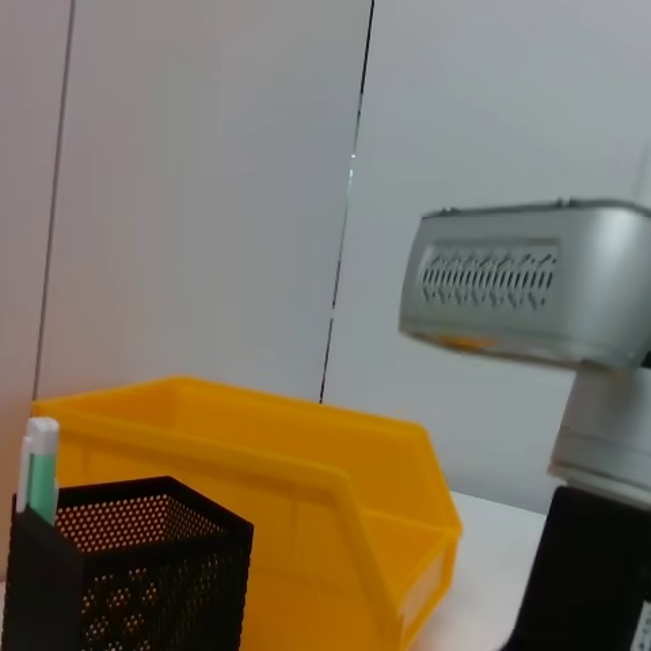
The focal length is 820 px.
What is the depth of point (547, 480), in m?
0.83
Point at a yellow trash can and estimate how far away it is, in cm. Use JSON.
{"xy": [303, 463], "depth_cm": 40.2}
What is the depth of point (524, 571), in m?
0.63
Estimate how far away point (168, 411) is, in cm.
56.0
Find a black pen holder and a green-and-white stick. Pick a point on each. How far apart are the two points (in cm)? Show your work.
Black pen holder: at (139, 570), depth ≈ 30.3 cm
Green-and-white stick: at (37, 468), depth ≈ 32.2 cm
Difference across the image ≈ 5.6 cm
Depth difference = 32.2 - 30.3 = 1.9 cm
Straight-line distance = √(difference across the image² + depth difference²) = √(5.6² + 1.9²) = 5.9 cm
